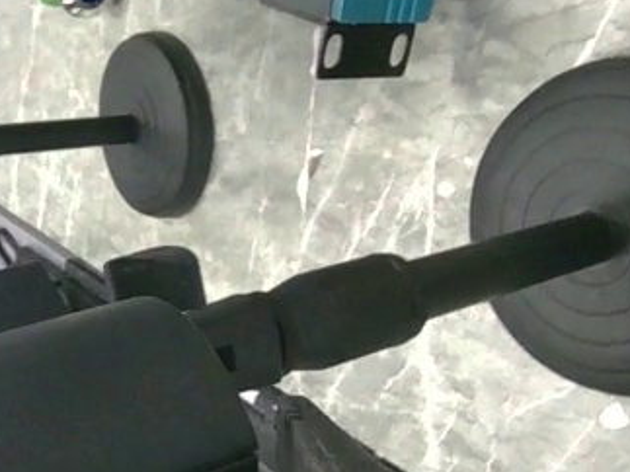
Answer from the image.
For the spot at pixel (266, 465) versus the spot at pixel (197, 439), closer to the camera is the spot at pixel (197, 439).
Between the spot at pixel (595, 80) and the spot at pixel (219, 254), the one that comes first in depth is the spot at pixel (595, 80).
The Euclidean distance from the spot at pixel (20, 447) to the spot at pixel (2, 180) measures 67.5 cm.
